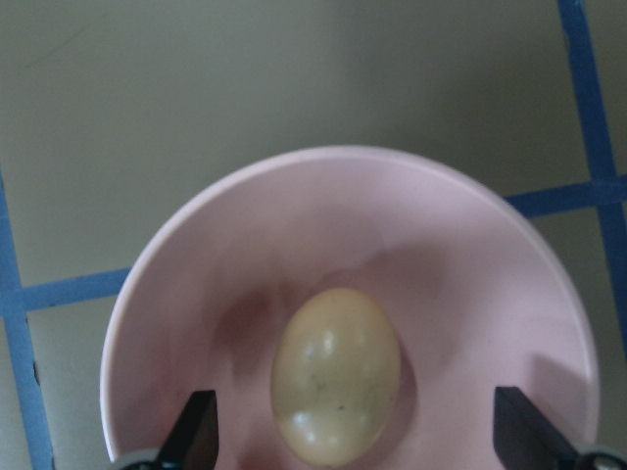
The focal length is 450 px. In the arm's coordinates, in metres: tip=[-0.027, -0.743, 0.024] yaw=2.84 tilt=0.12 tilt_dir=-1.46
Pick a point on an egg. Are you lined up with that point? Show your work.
Egg: at (336, 366)
Going straight down, the gripper lands at: (351, 399)
Error right in the image ~ -0.005 m
Error up in the image ~ 0.015 m
Image right, in the arm's axes = (cos(yaw), sin(yaw)) = (cos(2.84), sin(2.84)) = (-0.955, 0.297)
Image up, in the arm's axes = (-sin(yaw), cos(yaw)) = (-0.297, -0.955)
Move = error right * image right + error up * image up = -0.005 * (-0.955, 0.297) + 0.015 * (-0.297, -0.955) = (0.000, -0.016) m
New position = tip + move = (-0.027, -0.743) + (0.000, -0.016) = (-0.027, -0.759) m
Distance to move = sqrt(0.000**2 + (-0.016)**2) = 0.016 m
Lined up (within 0.02 m)? 0.016 < 0.02, so yes
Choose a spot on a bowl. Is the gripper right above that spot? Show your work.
Bowl: at (480, 301)
Going straight down, the gripper lands at: (351, 399)
Error right in the image ~ 0.042 m
Error up in the image ~ 0.035 m
Image right, in the arm's axes = (cos(yaw), sin(yaw)) = (cos(2.84), sin(2.84)) = (-0.955, 0.297)
Image up, in the arm's axes = (-sin(yaw), cos(yaw)) = (-0.297, -0.955)
Move = error right * image right + error up * image up = 0.042 * (-0.955, 0.297) + 0.035 * (-0.297, -0.955) = (-0.051, -0.021) m
New position = tip + move = (-0.027, -0.743) + (-0.051, -0.021) = (-0.078, -0.764) m
Distance to move = sqrt((-0.051)**2 + (-0.021)**2) = 0.055 m
Lined up (within 0.02 m)? 0.055 >= 0.02, so no
